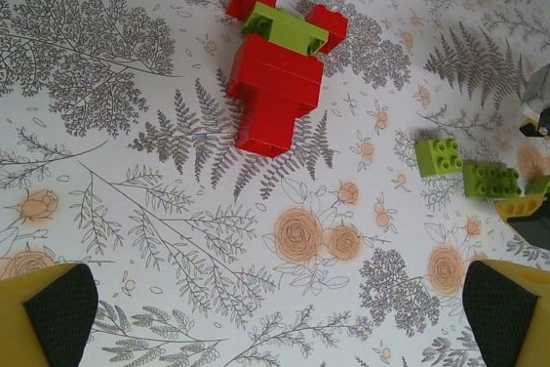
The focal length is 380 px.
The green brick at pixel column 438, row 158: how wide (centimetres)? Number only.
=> 4
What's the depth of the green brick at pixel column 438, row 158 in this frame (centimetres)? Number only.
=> 34
